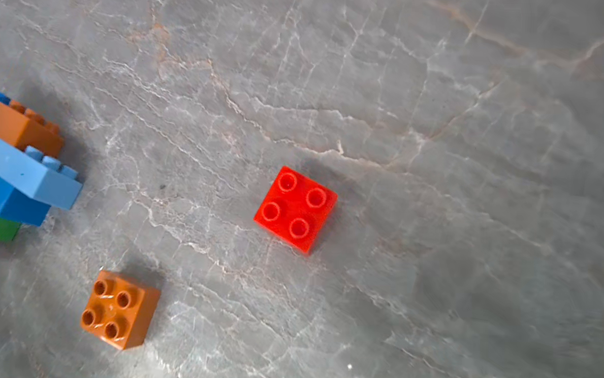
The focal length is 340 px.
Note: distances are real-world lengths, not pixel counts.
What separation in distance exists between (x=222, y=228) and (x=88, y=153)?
0.110m

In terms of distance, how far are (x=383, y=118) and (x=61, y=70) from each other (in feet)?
0.752

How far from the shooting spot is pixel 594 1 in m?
0.211

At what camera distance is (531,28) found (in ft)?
0.691

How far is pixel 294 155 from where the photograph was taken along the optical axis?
202mm

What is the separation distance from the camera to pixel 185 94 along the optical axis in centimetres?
21.9

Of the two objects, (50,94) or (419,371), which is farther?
(50,94)

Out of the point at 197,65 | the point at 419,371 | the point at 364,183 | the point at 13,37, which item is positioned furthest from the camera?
the point at 13,37

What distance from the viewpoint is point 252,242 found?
0.190m

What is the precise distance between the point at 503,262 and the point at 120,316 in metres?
0.192

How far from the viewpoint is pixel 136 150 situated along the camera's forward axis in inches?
8.31

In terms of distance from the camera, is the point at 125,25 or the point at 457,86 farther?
the point at 125,25

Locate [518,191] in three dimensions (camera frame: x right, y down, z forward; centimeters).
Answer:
(10.1, 0.2, 18.9)

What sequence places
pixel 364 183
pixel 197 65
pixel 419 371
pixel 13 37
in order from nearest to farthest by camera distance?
pixel 419 371 < pixel 364 183 < pixel 197 65 < pixel 13 37

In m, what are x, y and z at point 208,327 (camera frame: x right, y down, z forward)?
(-0.053, 0.072, 0.179)

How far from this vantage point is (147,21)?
0.779 feet

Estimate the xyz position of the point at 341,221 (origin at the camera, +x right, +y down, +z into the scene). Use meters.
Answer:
(0.019, 0.017, 0.190)

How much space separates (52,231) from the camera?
20.0 centimetres

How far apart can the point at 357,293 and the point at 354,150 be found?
7.2 cm

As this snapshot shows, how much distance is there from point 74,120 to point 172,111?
0.076 m

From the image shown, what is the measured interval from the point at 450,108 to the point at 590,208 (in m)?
0.074

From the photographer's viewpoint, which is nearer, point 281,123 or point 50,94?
point 281,123

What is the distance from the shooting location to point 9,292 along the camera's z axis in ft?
0.626
